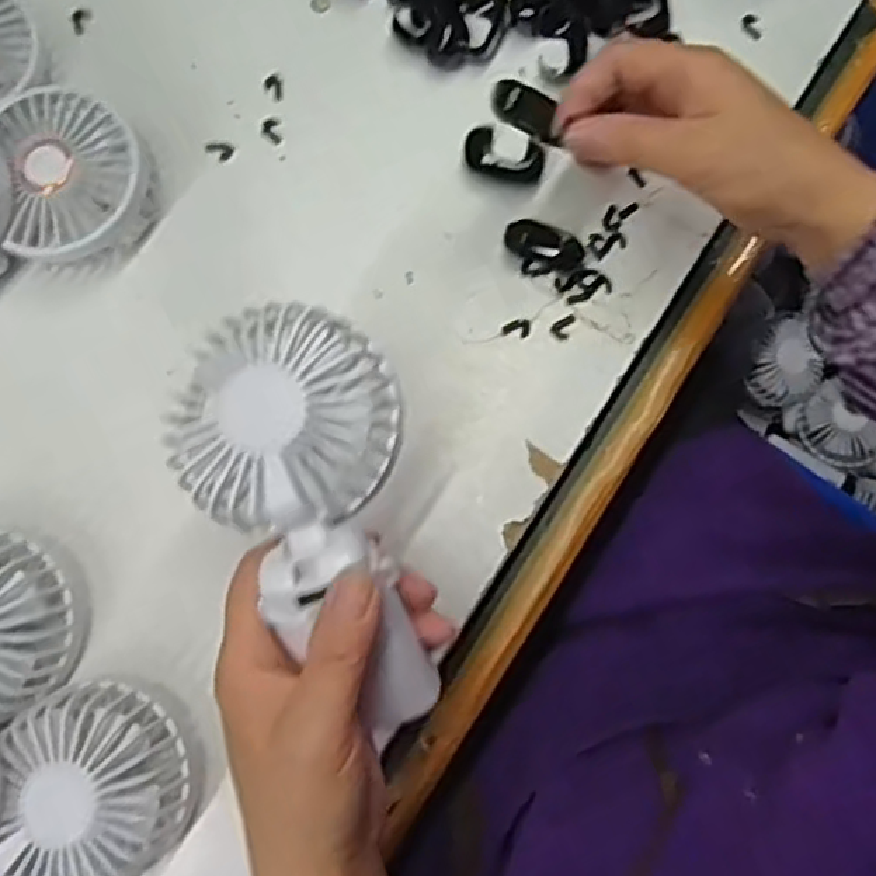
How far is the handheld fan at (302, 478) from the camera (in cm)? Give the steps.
Endpoints: (210, 332), (437, 700)
Actual span ≈ 16.2 cm
Span in pixels = sqrt((437 - 210)^2 + (700 - 332)^2) = 432 px
Focal length ≈ 900 px
Depth = focal length * actual span / span in pixels = 900 * 16.2 / 432 = 33.8 cm
